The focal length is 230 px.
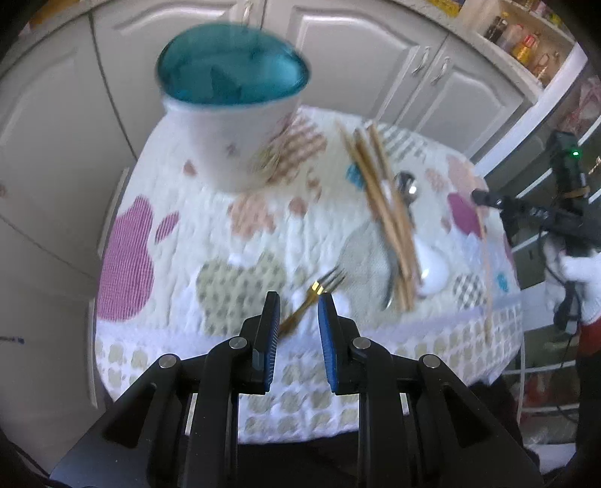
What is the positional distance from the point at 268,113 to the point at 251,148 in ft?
0.116

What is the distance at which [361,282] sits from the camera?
0.215m

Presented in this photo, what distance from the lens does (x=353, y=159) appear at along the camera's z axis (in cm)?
27.9

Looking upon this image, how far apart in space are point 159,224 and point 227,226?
0.071 meters

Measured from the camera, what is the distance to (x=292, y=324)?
18.7 centimetres

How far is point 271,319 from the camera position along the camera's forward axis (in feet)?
0.315

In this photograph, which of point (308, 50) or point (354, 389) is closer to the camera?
point (354, 389)

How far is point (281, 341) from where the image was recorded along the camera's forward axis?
0.181 m

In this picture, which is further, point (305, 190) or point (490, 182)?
point (490, 182)

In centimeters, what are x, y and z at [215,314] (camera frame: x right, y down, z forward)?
(-6.9, 5.7, 17.9)

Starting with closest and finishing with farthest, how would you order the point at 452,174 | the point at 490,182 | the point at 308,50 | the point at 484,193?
1. the point at 484,193
2. the point at 452,174
3. the point at 308,50
4. the point at 490,182

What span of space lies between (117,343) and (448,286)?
35.6 centimetres

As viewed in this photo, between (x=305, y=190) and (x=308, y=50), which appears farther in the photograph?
(x=308, y=50)

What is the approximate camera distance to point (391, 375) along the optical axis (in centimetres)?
6.0

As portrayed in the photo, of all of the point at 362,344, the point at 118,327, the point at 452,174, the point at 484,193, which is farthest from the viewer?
the point at 452,174

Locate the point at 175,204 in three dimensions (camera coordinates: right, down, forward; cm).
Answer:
(-12.4, -4.2, 21.1)

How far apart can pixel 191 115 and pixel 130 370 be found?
0.211 meters

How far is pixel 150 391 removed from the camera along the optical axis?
51 millimetres

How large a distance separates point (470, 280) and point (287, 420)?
0.893ft

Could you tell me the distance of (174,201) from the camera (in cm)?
21.2

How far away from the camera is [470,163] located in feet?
1.184

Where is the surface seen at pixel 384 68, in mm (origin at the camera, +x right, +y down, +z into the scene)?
(233, -472, 449)

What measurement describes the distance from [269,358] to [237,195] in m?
0.185
